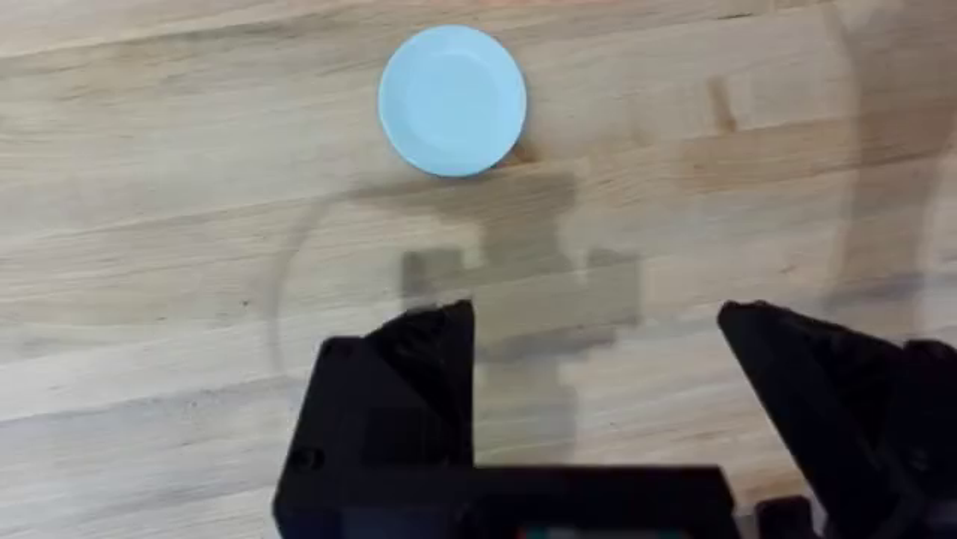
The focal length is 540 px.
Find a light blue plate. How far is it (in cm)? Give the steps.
Location: (453, 84)
Opposite edges: (379, 101), (525, 101)
Span in pixels = 525 − 379 = 146 px
Physical span ≈ 11.4 cm
Distance from the camera = focal length × physical span / span in pixels = 540 × 11.4 / 146 = 42.2 cm
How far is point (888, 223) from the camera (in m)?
0.46
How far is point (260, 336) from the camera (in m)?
0.44
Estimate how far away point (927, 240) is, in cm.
46.2
